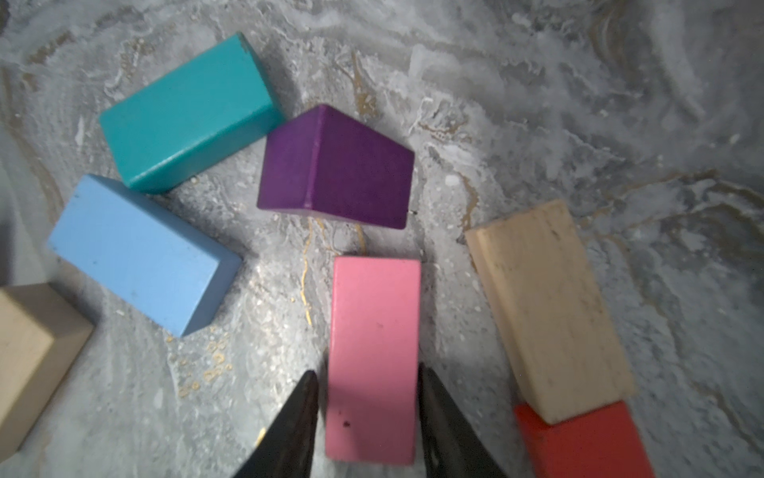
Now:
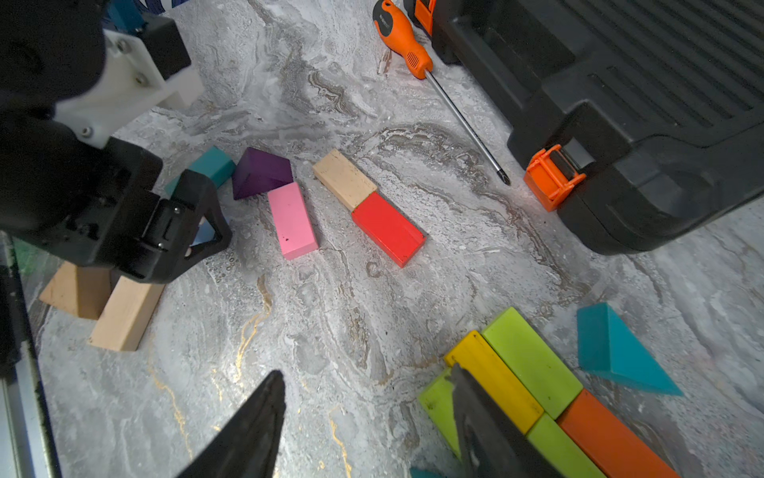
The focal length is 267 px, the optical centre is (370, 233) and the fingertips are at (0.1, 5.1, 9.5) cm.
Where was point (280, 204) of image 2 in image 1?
[359, 323]
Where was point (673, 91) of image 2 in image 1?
out of view
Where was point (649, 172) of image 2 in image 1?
out of view
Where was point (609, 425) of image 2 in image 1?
out of view
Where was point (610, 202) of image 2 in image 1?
out of view
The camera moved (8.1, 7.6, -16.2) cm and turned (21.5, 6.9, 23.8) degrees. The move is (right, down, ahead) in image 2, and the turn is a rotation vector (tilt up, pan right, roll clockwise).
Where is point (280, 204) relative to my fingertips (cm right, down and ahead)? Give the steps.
Same point in image 1: (359, 323)
Lens distortion: small
Without the rotation = (359, 323) rotated by (-21.5, -6.9, -23.8) degrees = (391, 459)
Shift in y = 459 − 204 = 255 px
Pixels from centre = 459 − 233 = 226 px
Depth = (focal length × move down − pixels from centre × move ahead) / shift = (267 × 7.6 − 226 × (-16.2)) / 255 = (2029.2 − (-3661.2)) / 255 = 5690.4 / 255 = 22.3 cm
Right of the camera ≈ -7.5 cm
Down from the camera ≈ -2.2 cm
From the fingertips = (right, down, depth) − fingertips = (-7.5, -2.2, 22.3) − (0.1, 5.1, 9.5) = (-7.6, -7.3, 12.8) cm
Between the fingers? no
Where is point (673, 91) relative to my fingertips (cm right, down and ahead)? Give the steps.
Same point in image 1: out of view, so can't triangulate
Depth ≈ 18.1 cm
Right of the camera ≈ 20.7 cm
Down from the camera ≈ -9.0 cm
From the fingertips = (right, down, depth) − fingertips = (20.7, -9.0, 18.1) − (0.1, 5.1, 9.5) = (20.6, -14.1, 8.6) cm
Between the fingers? no
